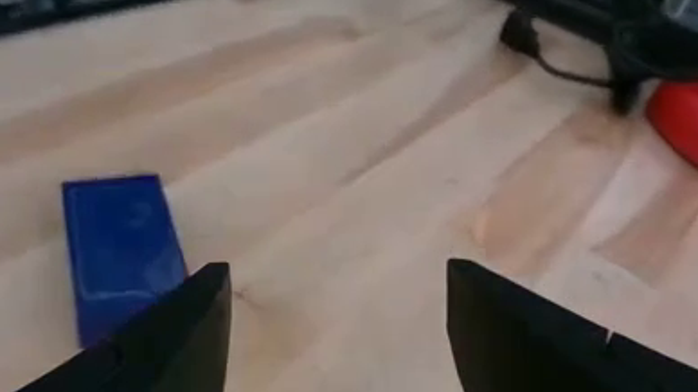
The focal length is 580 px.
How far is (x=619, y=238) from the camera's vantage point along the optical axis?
0.285 m

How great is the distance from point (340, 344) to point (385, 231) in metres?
0.064

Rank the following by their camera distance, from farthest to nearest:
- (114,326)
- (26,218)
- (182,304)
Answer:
(26,218) > (114,326) > (182,304)

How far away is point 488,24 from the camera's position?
1.565ft

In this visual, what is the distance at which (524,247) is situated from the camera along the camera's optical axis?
10.29 inches

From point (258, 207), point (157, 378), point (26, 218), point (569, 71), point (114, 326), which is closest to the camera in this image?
point (157, 378)

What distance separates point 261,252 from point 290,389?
57 mm

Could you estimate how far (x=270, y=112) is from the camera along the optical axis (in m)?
0.293

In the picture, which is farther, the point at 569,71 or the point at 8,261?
the point at 569,71

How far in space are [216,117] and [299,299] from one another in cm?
11.3

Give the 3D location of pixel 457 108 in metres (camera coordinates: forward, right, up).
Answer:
(0.348, 0.062, 0.051)

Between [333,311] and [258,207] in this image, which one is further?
[258,207]

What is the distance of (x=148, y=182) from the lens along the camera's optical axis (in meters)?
0.206

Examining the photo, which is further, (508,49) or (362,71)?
(508,49)

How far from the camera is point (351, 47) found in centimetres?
37.9

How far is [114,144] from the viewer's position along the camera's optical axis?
0.243 meters

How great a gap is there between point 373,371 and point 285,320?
33mm

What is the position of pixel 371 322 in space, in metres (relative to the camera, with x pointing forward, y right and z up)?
(0.205, 0.007, -0.044)

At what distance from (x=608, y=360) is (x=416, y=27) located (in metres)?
0.393

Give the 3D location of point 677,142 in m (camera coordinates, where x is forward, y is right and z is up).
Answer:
(0.373, 0.198, 0.032)

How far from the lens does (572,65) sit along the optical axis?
445 mm

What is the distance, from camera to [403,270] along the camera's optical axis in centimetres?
22.9
